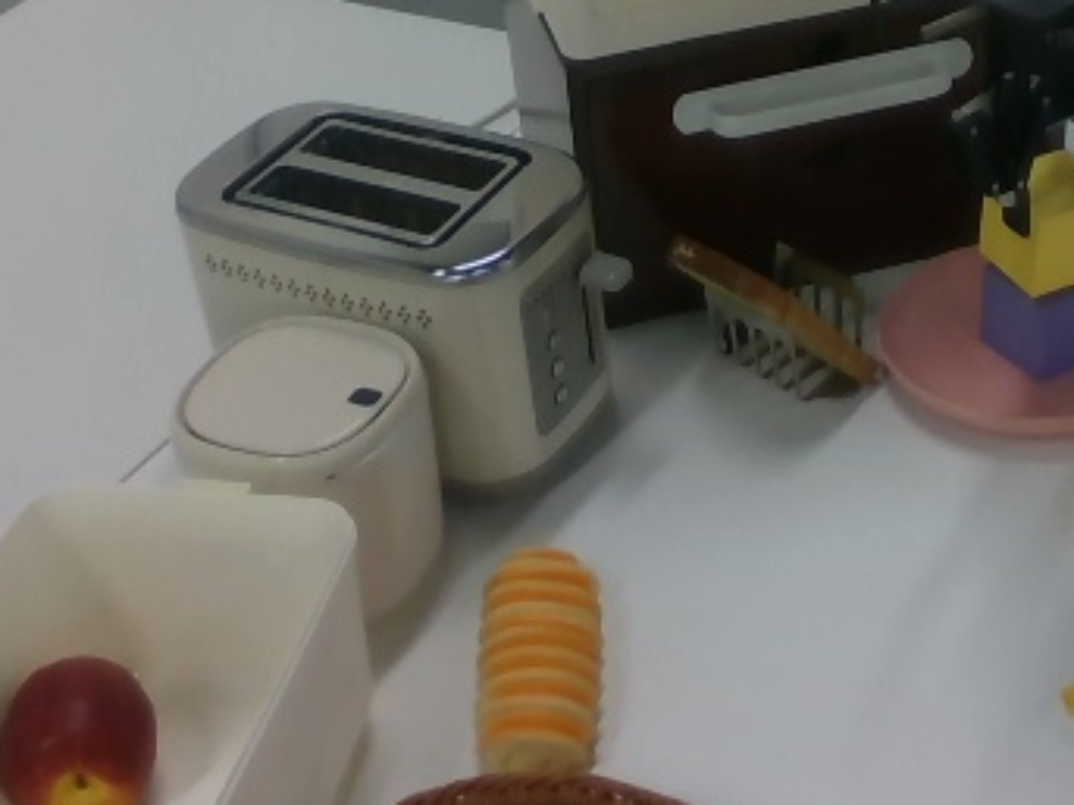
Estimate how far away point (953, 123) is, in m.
1.133
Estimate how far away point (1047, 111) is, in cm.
112.9
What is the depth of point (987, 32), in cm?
111.1
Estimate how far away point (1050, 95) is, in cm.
112.4
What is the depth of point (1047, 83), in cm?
113.0
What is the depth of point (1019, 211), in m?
1.176
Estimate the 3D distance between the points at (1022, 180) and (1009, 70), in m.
0.080
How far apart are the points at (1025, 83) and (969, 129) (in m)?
0.044
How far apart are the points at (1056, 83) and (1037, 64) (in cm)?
4.2
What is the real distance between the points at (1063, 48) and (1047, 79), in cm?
4.3
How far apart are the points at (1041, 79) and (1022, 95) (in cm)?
1.5
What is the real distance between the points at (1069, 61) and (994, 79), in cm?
5.1
